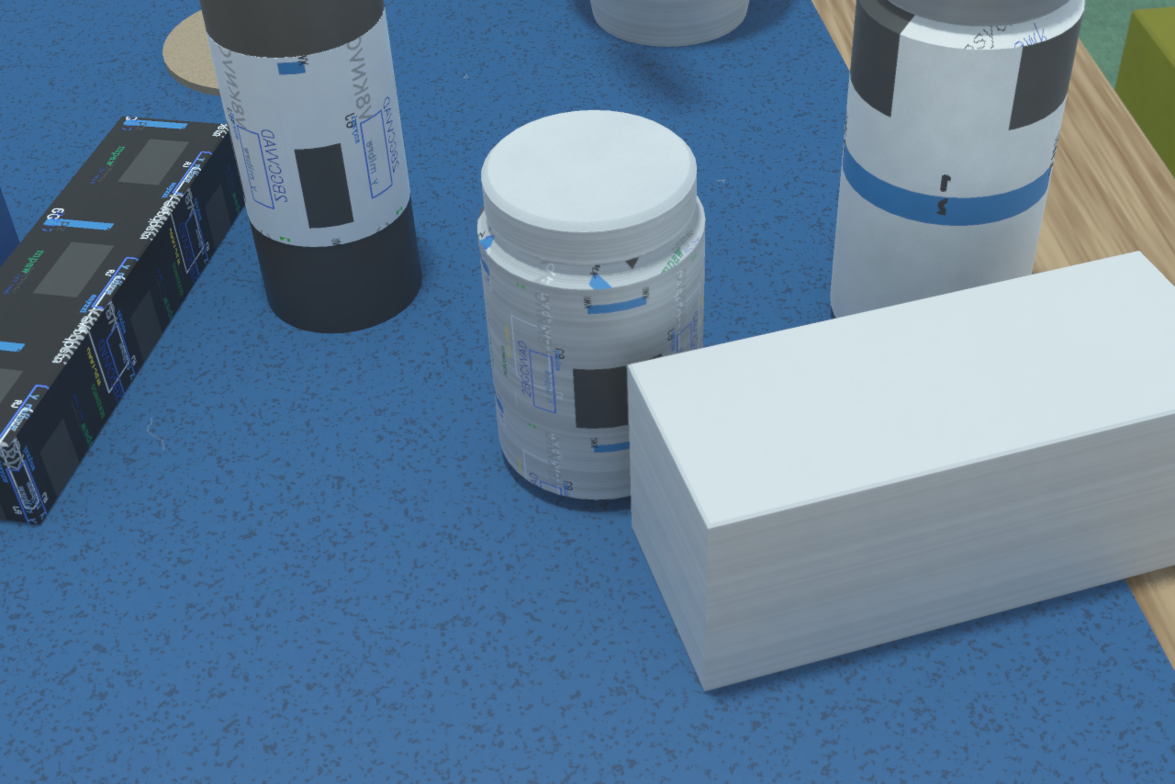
> Is the box seen at <102, 292> farther from the camera than the jar seen at <586, 286>?
Yes.
> What is the true 3D distance from the box seen at <102, 292> to the jar seen at <586, 286>?
A string stretched from the box seen at <102, 292> to the jar seen at <586, 286> would measure 0.195 m.
> Let me know the depth of pixel <762, 340>.
The distance from the camera to pixel <762, 340> comes out to 0.440 m.
> If you measured straight from pixel <282, 220> to pixel <762, 340> with a ruler, what would you get?
Measured point to point, pixel <282, 220> and pixel <762, 340> are 0.187 m apart.
